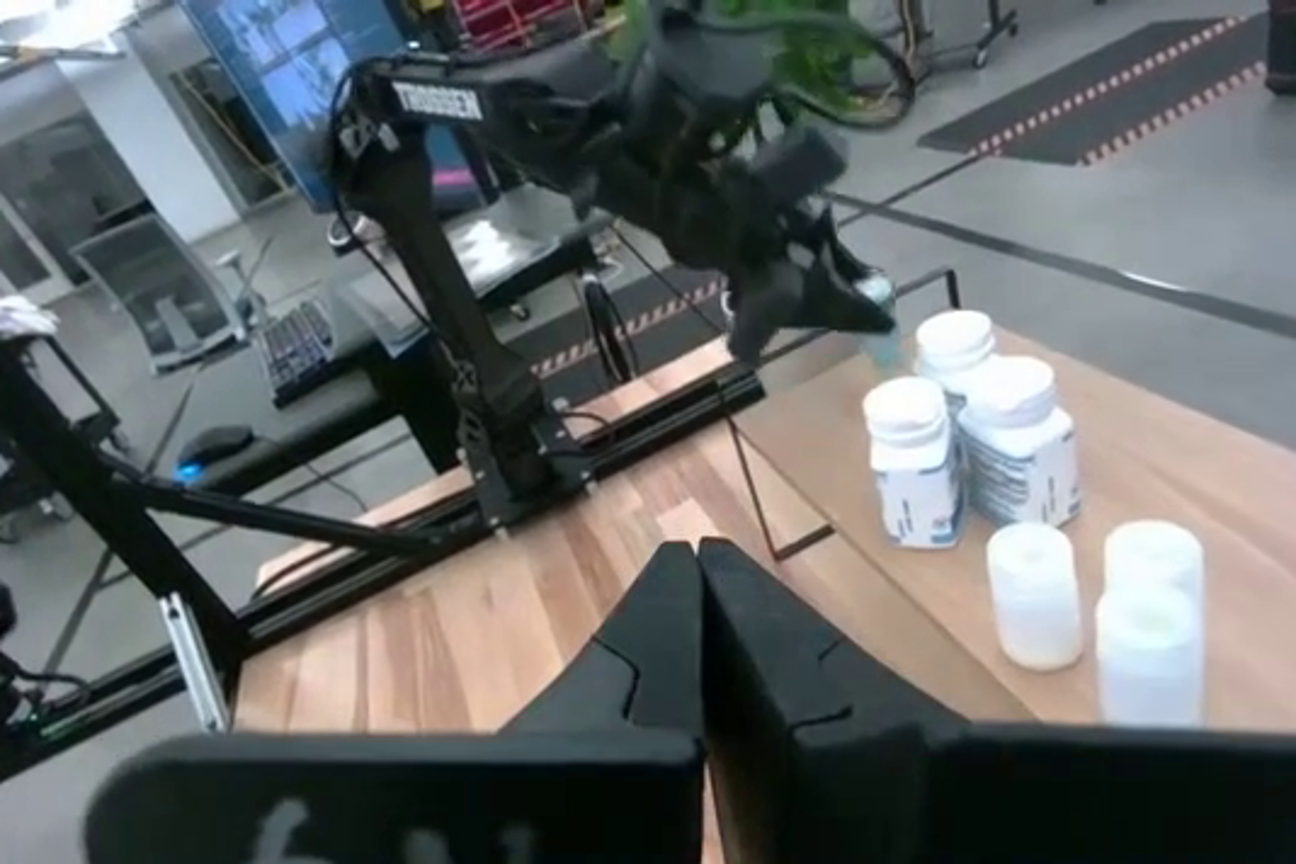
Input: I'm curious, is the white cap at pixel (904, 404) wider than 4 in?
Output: No.
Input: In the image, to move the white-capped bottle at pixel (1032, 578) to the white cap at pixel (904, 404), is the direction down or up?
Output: Up.
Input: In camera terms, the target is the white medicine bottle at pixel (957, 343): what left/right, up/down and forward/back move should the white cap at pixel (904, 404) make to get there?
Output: 1.6 in right / 1.4 in up / 1.1 in forward.
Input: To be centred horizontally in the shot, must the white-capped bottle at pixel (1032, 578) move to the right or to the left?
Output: Left.
